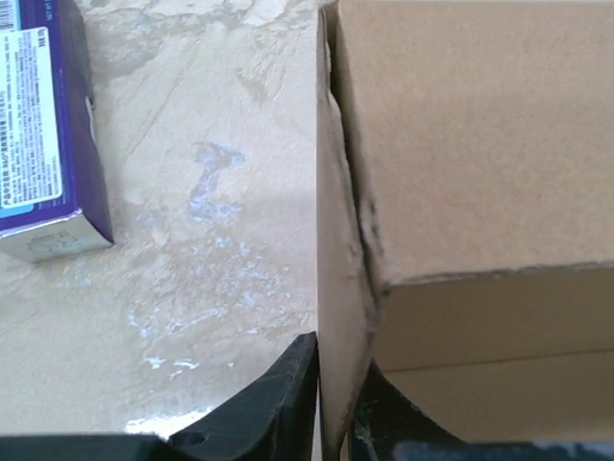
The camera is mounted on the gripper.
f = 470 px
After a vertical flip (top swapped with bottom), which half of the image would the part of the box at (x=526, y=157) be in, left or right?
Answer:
right
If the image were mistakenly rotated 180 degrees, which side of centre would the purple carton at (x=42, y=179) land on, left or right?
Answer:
right
